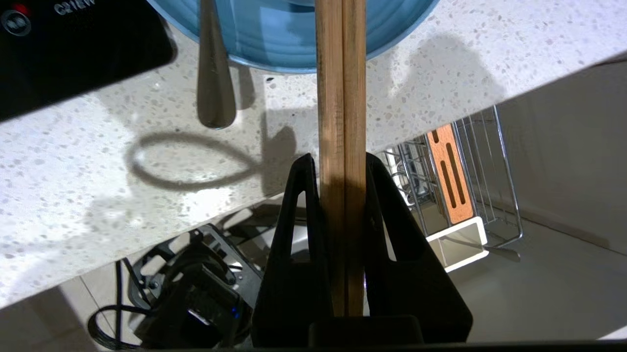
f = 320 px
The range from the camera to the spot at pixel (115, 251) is 21.1 cm.
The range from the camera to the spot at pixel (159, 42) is 19.5 cm.
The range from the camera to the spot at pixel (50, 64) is 19.0 cm.
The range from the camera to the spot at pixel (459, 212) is 54.3 cm.
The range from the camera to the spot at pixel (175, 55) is 19.9 cm.
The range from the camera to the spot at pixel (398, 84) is 22.0 cm.
